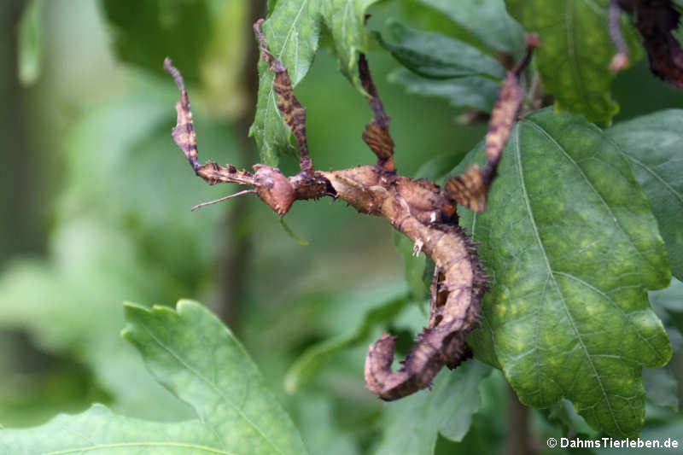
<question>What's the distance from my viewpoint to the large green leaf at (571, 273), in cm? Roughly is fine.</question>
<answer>Maybe 24 centimetres.</answer>
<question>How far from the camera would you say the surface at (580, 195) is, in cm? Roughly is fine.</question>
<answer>Maybe 24 centimetres.</answer>
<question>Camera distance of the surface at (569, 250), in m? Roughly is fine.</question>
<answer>Estimated at 0.24 metres.</answer>
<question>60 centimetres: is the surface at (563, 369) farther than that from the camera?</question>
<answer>no</answer>
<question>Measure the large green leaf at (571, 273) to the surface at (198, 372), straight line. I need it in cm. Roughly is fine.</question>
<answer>It comes to 10 centimetres.</answer>
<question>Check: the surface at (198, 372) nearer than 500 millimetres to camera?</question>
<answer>yes</answer>
